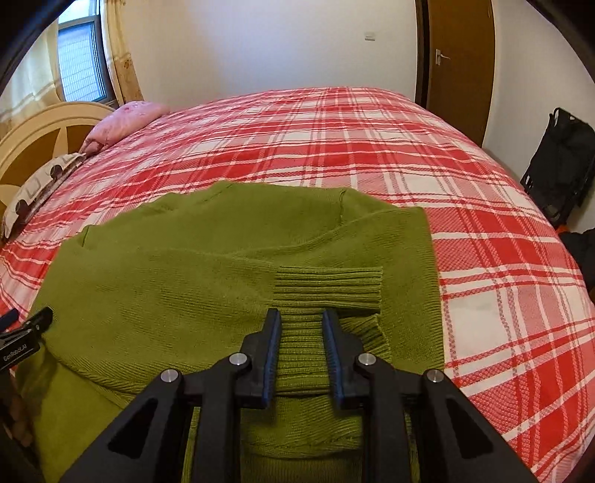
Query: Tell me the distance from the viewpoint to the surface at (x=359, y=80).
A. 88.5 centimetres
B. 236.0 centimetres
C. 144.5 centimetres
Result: C. 144.5 centimetres
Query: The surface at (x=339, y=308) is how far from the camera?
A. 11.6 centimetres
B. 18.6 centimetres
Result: A. 11.6 centimetres
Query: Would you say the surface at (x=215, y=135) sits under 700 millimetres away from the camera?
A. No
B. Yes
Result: B. Yes
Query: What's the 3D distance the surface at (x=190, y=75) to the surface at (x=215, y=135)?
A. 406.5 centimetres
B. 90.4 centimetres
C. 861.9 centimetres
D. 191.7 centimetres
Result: D. 191.7 centimetres
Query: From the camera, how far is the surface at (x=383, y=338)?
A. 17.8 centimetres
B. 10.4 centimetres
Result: B. 10.4 centimetres
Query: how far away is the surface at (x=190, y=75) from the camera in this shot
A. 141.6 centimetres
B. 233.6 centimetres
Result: A. 141.6 centimetres
